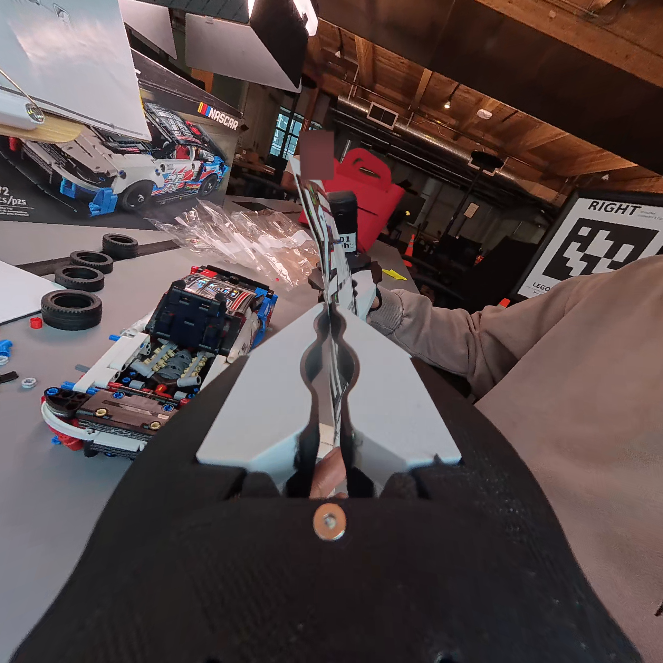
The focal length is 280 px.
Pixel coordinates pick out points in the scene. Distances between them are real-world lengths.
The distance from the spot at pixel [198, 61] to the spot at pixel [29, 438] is 673 millimeters.
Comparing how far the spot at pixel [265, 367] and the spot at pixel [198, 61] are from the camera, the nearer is the spot at pixel [265, 367].
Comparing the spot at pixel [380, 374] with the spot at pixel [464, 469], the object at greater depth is the spot at pixel [380, 374].
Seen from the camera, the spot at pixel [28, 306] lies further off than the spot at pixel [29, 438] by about 88 millimeters.
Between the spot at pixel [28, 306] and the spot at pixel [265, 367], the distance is 322 millimeters.
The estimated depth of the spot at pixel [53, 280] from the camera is 315 millimeters.
